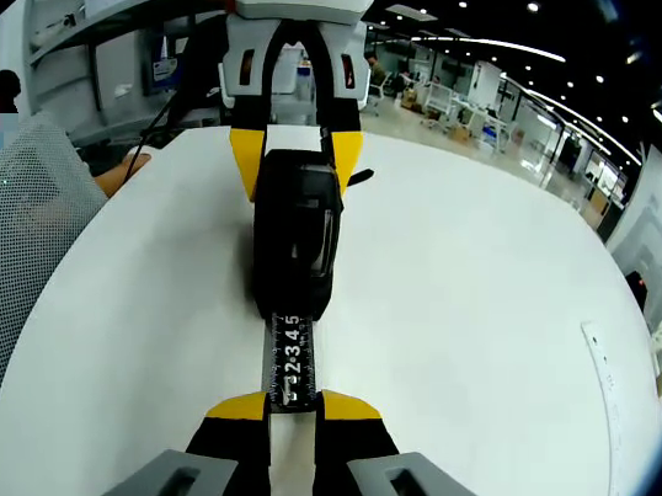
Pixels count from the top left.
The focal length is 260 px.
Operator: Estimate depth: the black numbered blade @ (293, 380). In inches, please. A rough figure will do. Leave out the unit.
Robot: 5
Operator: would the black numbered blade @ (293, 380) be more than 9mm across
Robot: Yes.
